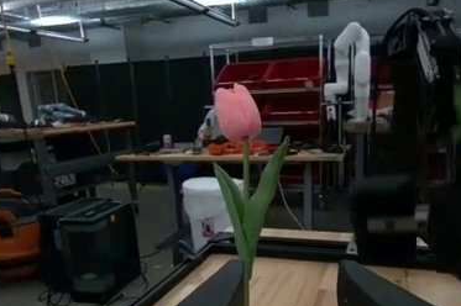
end effector tip to the pink tulip seen at x=239, y=110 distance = 21.6 centimeters
